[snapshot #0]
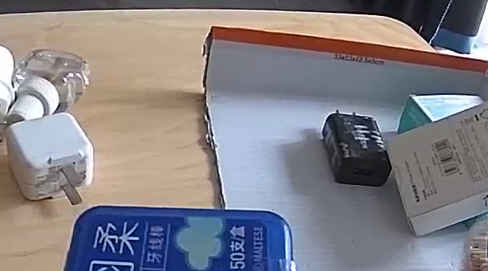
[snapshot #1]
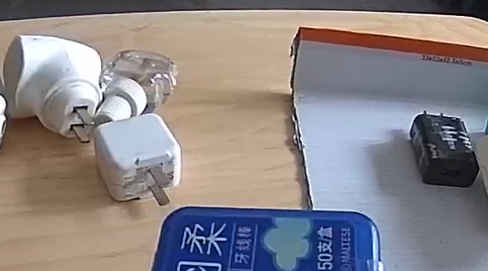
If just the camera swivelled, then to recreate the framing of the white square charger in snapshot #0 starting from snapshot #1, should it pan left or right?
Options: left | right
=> right
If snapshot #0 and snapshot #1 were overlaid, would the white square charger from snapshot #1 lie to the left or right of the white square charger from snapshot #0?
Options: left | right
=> right
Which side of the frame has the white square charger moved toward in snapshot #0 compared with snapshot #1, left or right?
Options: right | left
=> left
